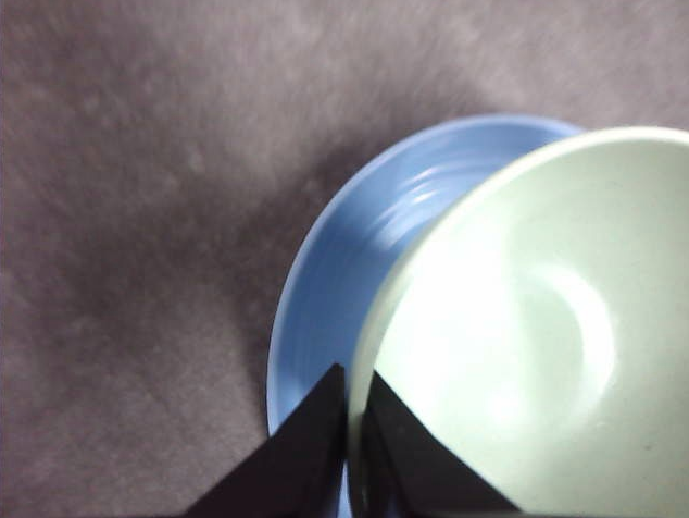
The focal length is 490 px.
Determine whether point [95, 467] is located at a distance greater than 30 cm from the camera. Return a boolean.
False

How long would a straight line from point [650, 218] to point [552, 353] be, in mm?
51 mm

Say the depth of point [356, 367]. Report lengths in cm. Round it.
10 cm

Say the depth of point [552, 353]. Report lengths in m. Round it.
0.16 m

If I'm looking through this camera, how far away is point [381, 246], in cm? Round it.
19 cm

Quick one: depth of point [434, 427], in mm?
151 mm

